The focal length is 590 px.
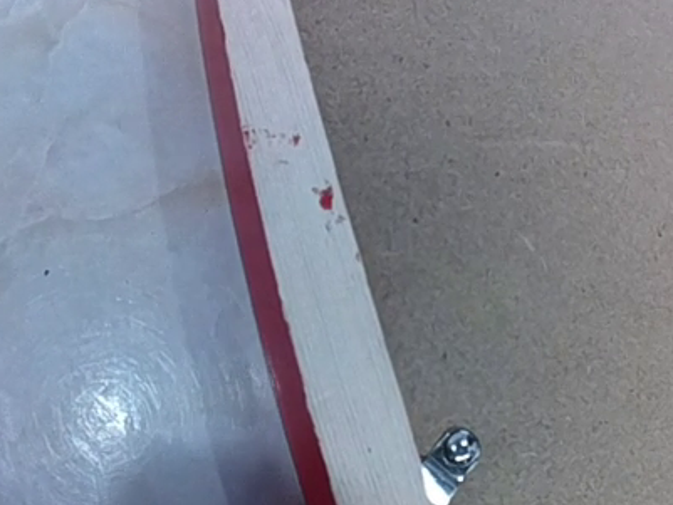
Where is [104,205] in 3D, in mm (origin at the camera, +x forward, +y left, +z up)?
(109, 45, 10)

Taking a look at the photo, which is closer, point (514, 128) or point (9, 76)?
point (9, 76)

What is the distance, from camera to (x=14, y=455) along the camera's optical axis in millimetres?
88

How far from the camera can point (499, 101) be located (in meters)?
0.141

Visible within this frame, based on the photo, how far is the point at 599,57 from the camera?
0.161 metres

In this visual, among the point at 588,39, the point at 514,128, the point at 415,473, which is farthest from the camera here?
the point at 588,39

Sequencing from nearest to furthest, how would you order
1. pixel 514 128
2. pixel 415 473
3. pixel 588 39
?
pixel 415 473 → pixel 514 128 → pixel 588 39

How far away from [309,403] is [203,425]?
0.074ft

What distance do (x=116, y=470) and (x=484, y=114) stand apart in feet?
0.366

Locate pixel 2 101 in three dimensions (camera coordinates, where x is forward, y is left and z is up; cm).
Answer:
(11.1, 7.1, 3.3)

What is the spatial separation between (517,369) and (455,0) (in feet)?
0.332

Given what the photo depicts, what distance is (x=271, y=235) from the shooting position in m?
0.098

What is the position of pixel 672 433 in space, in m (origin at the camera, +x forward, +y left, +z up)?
(0.118, -0.078, -0.042)

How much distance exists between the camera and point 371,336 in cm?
9.6

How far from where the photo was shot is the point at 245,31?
0.113m

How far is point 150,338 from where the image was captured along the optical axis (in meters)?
0.102

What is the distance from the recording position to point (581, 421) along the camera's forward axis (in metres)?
0.113

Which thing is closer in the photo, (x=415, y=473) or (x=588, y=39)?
(x=415, y=473)

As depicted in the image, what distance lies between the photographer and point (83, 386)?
0.096 meters

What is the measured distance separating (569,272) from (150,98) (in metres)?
0.100

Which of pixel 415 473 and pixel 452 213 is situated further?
pixel 452 213

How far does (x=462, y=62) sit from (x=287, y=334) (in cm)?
8.8

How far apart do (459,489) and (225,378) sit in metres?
0.047
